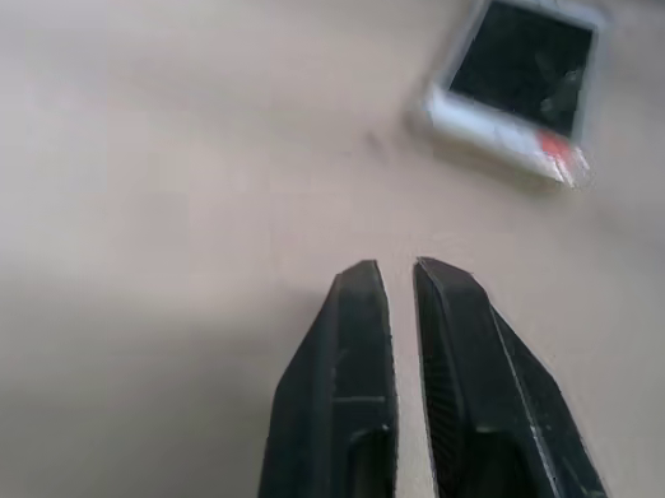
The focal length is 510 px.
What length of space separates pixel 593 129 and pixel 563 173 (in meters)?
0.03

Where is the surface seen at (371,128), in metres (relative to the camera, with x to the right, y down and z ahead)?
(0.013, -0.039, 0.164)

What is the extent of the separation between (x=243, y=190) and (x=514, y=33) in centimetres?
13.7

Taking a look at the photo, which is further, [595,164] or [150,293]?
[595,164]

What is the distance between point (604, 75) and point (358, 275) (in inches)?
6.59

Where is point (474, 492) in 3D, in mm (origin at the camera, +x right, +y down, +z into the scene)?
(17, 30, 60)

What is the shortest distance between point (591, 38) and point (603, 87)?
0.03 metres

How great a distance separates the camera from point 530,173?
0.16m

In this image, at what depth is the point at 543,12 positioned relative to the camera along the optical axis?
0.713 feet

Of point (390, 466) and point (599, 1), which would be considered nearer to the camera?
point (390, 466)

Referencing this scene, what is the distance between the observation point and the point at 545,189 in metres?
0.15

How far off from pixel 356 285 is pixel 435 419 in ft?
0.08

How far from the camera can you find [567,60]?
0.20 m

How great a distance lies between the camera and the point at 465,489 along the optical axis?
6.1 cm

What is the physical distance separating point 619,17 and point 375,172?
16.2cm

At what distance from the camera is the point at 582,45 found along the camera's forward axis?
206 millimetres

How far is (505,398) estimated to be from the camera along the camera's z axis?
61 millimetres

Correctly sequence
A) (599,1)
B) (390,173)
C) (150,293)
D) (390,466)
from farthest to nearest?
1. (599,1)
2. (390,173)
3. (150,293)
4. (390,466)

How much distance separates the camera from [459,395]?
61 mm

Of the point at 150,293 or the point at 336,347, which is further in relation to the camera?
the point at 150,293

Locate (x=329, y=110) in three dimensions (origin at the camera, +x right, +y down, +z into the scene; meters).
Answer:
(-0.001, -0.046, 0.167)

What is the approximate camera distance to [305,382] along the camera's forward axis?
2.59 inches

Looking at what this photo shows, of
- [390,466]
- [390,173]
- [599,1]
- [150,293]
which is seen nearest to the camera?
[390,466]
